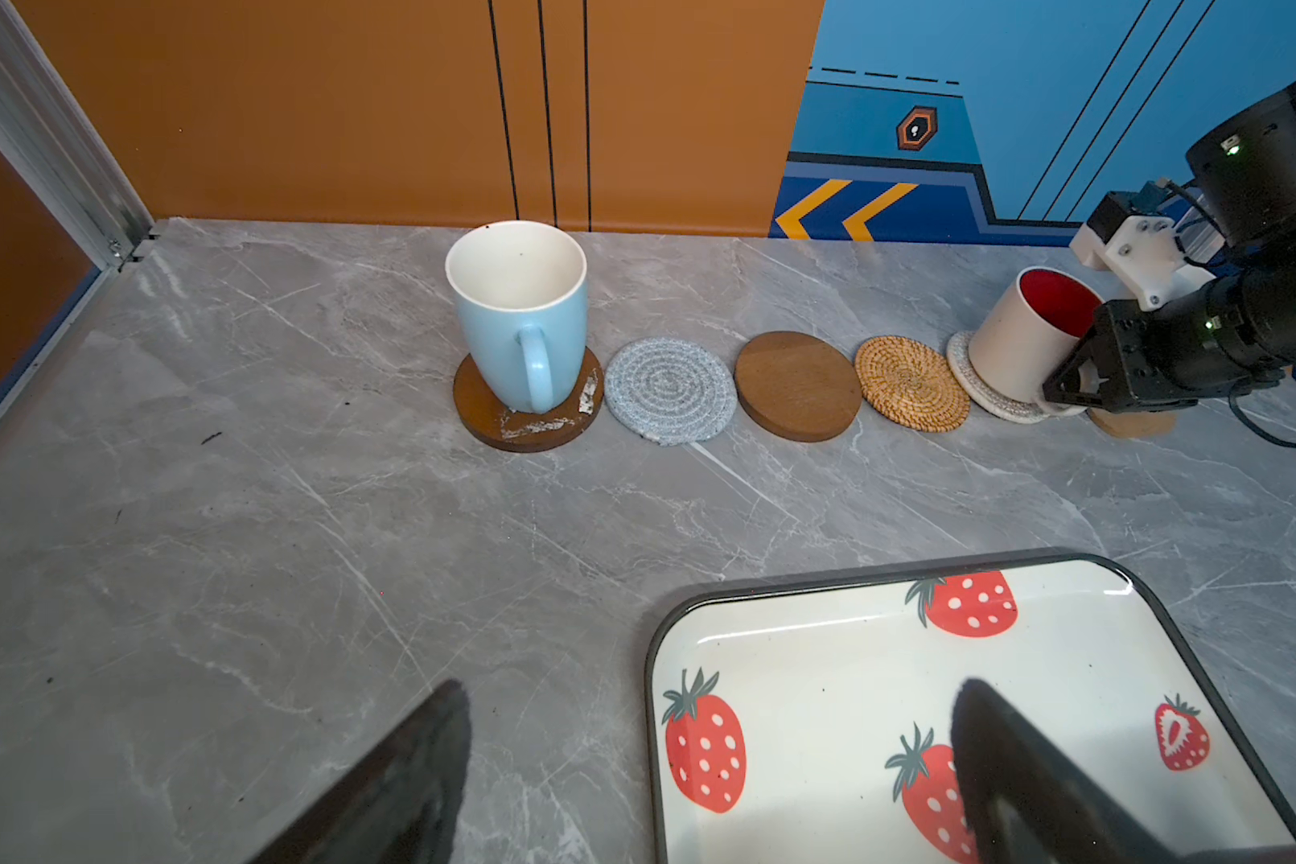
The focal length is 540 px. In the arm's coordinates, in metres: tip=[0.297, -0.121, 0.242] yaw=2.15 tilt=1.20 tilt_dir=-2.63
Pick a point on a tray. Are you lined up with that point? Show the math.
Tray: pixel (805, 683)
Spot straight below the gripper: (629, 849)
Gap right in the image ≈ 0.095 m
Gap up in the image ≈ 0.072 m
Image right, in the arm's axes = (cos(yaw), sin(yaw)) = (cos(2.15), sin(2.15)) = (-0.547, 0.837)
Image up, in the arm's axes = (-sin(yaw), cos(yaw)) = (-0.837, -0.547)
Move = gap right * image right + gap up * image up = 0.095 * (-0.547, 0.837) + 0.072 * (-0.837, -0.547) = (-0.112, 0.040) m
New position = tip + move = (0.297, -0.121) + (-0.112, 0.040) = (0.185, -0.081) m
Distance to move = sqrt((-0.112)^2 + 0.040^2) = 0.119 m
Lined up (within 0.02 m)? 0.119 >= 0.02, so no
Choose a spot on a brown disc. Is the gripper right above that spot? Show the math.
Brown disc: pixel (800, 391)
Spot straight below the gripper: (629, 849)
Gap right in the image ≈ 0.112 m
Gap up in the image ≈ 0.283 m
Image right, in the arm's axes = (cos(yaw), sin(yaw)) = (cos(2.15), sin(2.15)) = (-0.547, 0.837)
Image up, in the arm's axes = (-sin(yaw), cos(yaw)) = (-0.837, -0.547)
Move = gap right * image right + gap up * image up = 0.112 * (-0.547, 0.837) + 0.283 * (-0.837, -0.547) = (-0.298, -0.061) m
New position = tip + move = (0.297, -0.121) + (-0.298, -0.061) = (-0.001, -0.182) m
Distance to move = sqrt((-0.298)^2 + (-0.061)^2) = 0.304 m
Lined up (within 0.02 m)? 0.304 >= 0.02, so no
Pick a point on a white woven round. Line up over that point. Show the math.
White woven round: pixel (671, 395)
Spot straight below the gripper: (629, 849)
Gap right in the image ≈ 0.005 m
Gap up in the image ≈ 0.268 m
Image right, in the arm's axes = (cos(yaw), sin(yaw)) = (cos(2.15), sin(2.15)) = (-0.547, 0.837)
Image up, in the arm's axes = (-sin(yaw), cos(yaw)) = (-0.837, -0.547)
Move = gap right * image right + gap up * image up = 0.005 * (-0.547, 0.837) + 0.268 * (-0.837, -0.547) = (-0.227, -0.142) m
New position = tip + move = (0.297, -0.121) + (-0.227, -0.142) = (0.070, -0.263) m
Distance to move = sqrt((-0.227)^2 + (-0.142)^2) = 0.268 m
Lined up before the move (within 0.02 m)? 0.268 >= 0.02, so no
